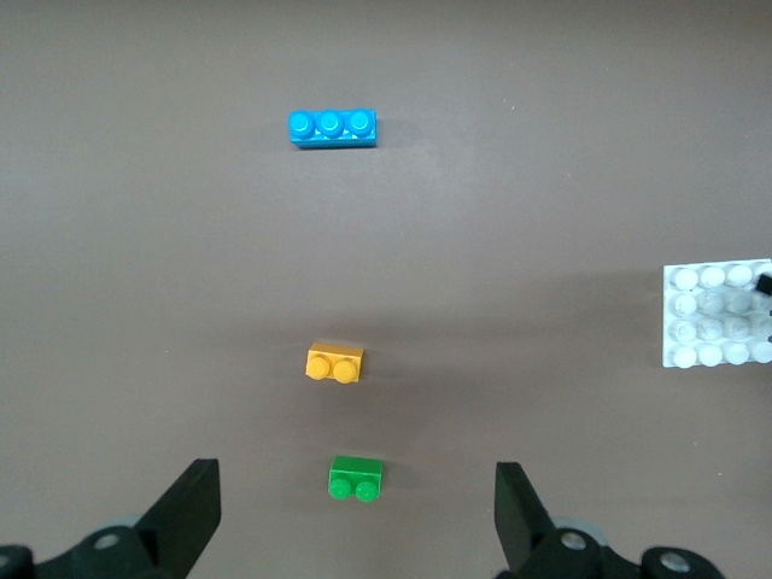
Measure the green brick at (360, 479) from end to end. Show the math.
True size ≈ 6.1 cm
Opposite edges: (330, 477), (380, 481)
Size in pixels = √((380 − 330)² + (481 − 477)²) = 50 px
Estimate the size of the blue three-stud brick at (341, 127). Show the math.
True size ≈ 9.4 cm
Opposite edges: (288, 129), (375, 127)
Size in pixels = √((375 − 288)² + (129 − 127)²) = 87 px
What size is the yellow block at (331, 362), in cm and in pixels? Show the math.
True size ≈ 6.0 cm
Opposite edges: (308, 359), (359, 367)
Size in pixels = √((359 − 308)² + (367 − 359)²) = 52 px
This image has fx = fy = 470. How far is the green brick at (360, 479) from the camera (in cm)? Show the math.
Distance = focal length × true size ÷ size in pixels = 470 × 6.1 ÷ 50 = 57.3 cm
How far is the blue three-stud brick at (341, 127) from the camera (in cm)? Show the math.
Distance = focal length × true size ÷ size in pixels = 470 × 9.4 ÷ 87 = 50.8 cm
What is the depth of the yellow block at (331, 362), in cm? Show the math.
Distance = focal length × true size ÷ size in pixels = 470 × 6.0 ÷ 52 = 54.2 cm
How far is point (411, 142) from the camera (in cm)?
54.6
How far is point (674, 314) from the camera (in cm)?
56.8
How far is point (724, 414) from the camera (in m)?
0.591
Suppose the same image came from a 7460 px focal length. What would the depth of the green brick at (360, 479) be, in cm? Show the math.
Distance = focal length × true size ÷ size in pixels = 7460 × 6.1 ÷ 50 = 910.1 cm
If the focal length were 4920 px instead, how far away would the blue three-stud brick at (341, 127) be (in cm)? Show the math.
Distance = focal length × true size ÷ size in pixels = 4920 × 9.4 ÷ 87 = 531.6 cm
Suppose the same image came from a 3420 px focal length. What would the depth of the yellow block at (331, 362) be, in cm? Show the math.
Distance = focal length × true size ÷ size in pixels = 3420 × 6.0 ÷ 52 = 394.6 cm
